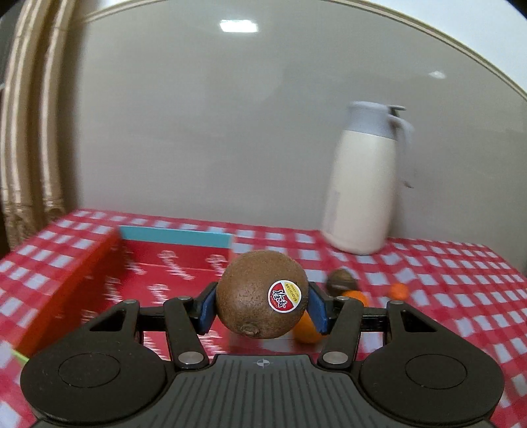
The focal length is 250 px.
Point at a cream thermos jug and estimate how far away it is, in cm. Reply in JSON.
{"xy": [359, 205], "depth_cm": 37.1}
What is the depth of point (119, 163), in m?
0.487
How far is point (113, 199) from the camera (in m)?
0.519
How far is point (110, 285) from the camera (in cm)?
25.6
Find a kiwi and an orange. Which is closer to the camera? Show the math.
Kiwi: at (251, 309), depth ~ 11.2 cm
Orange: at (304, 332), depth ~ 21.4 cm
Depths: 11.2 < 21.4
Answer: kiwi
